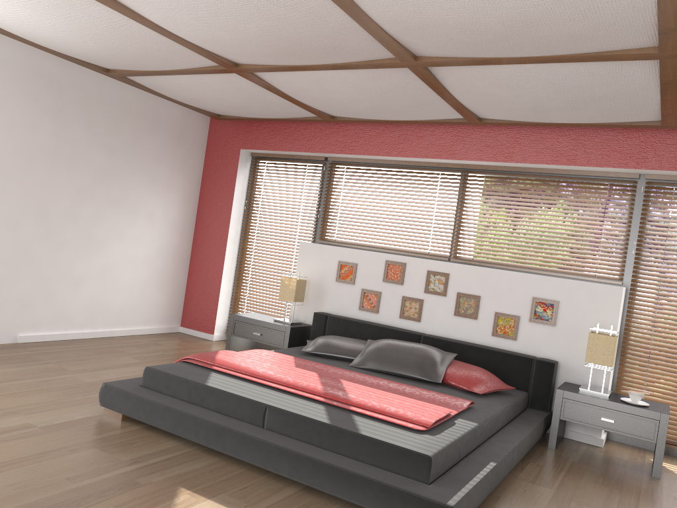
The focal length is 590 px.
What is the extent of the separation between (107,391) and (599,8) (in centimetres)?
323

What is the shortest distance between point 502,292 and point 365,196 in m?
1.71

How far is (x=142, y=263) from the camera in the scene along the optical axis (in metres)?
6.03

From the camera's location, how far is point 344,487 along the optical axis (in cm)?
264

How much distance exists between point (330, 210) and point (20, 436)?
12.1 ft

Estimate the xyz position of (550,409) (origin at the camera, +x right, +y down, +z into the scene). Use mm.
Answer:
(1603, 1173, 4435)

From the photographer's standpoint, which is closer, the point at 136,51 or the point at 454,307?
the point at 136,51

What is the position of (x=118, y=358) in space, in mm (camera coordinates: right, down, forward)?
(-1853, 878, 4943)

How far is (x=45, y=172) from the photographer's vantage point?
4.99 metres

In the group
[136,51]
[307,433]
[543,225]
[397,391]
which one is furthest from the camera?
[543,225]

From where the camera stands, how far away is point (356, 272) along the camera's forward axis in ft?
17.9

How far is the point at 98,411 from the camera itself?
11.5 ft

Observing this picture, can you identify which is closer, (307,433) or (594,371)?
(307,433)

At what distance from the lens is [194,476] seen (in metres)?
2.79

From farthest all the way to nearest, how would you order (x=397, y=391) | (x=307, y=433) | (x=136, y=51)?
1. (x=136, y=51)
2. (x=397, y=391)
3. (x=307, y=433)

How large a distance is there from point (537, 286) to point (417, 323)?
1.06 meters

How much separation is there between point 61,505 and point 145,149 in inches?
164

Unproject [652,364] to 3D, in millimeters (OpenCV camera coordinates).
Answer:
(2428, 850, 4527)

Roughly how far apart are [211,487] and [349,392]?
38.7 inches

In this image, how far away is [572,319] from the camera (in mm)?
4514

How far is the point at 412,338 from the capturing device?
195 inches

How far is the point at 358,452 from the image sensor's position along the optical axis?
279 cm
